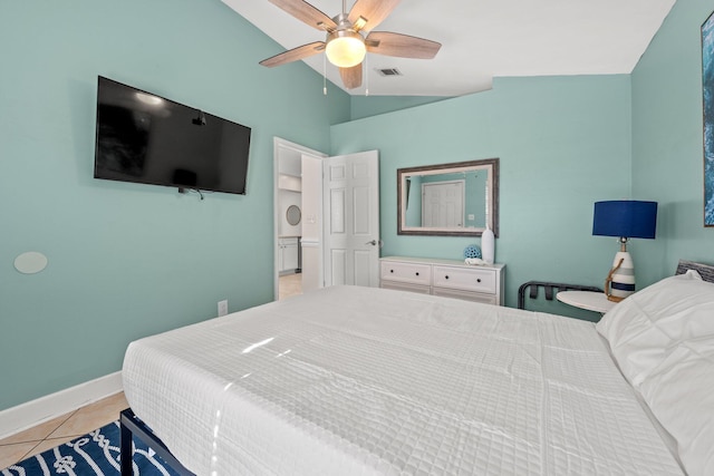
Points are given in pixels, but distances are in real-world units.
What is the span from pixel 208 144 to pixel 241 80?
84 centimetres

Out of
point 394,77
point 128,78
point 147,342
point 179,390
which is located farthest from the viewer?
point 394,77

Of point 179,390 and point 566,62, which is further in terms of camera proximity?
point 566,62

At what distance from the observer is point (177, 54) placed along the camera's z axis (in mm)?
2467

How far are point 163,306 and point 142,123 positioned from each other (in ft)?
4.46

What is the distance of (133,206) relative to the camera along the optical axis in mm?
2225

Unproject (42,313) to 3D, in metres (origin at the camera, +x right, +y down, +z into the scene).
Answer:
(-1.87, 0.45, 1.83)

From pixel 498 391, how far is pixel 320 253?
3441 mm

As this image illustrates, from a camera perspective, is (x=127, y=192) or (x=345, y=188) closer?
(x=127, y=192)

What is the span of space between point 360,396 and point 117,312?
82.2 inches

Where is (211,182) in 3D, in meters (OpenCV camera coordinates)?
(-1.26, -0.48, 2.65)

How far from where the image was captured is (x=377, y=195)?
150 inches

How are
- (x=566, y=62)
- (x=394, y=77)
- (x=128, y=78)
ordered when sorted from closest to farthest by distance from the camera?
(x=128, y=78) → (x=566, y=62) → (x=394, y=77)

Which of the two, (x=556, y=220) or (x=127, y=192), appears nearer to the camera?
(x=127, y=192)

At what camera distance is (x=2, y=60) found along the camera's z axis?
5.46 feet

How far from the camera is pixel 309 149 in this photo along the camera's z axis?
152 inches

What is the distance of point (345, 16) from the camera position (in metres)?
1.80

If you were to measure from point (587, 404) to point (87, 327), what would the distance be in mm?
2675

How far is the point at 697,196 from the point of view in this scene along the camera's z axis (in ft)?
5.32

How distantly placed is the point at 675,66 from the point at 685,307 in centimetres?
176

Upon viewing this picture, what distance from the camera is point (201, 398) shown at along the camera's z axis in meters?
0.98

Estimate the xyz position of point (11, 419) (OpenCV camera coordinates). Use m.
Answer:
(-1.91, 1.01, 1.71)

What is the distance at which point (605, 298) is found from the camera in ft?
7.66
